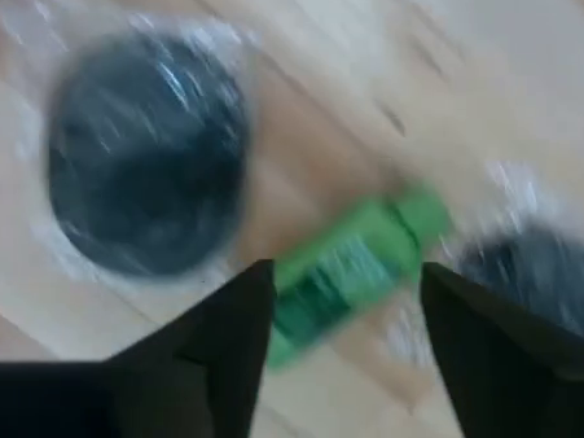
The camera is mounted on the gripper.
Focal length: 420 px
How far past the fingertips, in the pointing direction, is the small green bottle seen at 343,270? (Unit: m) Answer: 0.042 metres
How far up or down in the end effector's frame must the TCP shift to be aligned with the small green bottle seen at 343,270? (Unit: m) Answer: 0.020 metres down
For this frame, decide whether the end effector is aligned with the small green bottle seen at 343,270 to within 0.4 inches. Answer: no
